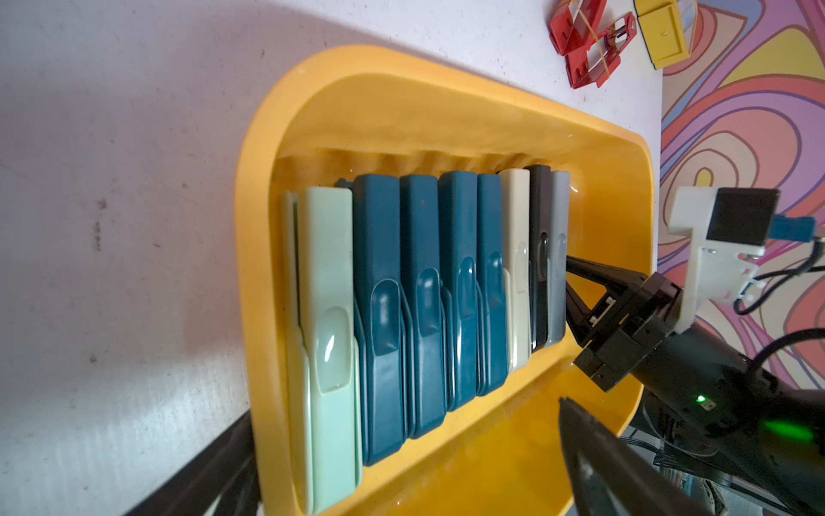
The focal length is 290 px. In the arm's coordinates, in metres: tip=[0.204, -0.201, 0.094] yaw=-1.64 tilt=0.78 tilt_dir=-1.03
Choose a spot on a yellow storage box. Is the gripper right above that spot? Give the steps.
Yellow storage box: at (401, 112)
Going straight down, the gripper lands at: (350, 368)
Error right in the image ~ 0.019 m
Error up in the image ~ 0.107 m
Image right, in the arm's axes = (cos(yaw), sin(yaw)) = (cos(-1.64), sin(-1.64)) = (-0.069, -0.998)
Image up, in the arm's axes = (-sin(yaw), cos(yaw)) = (0.998, -0.069)
Move = error right * image right + error up * image up = 0.019 * (-0.069, -0.998) + 0.107 * (0.998, -0.069) = (0.105, -0.026) m
New position = tip + move = (0.204, -0.201) + (0.105, -0.026) = (0.309, -0.227) m
Distance to move = sqrt(0.105**2 + (-0.026)**2) = 0.108 m
Lined up (within 0.02 m)? 0.108 >= 0.02, so no
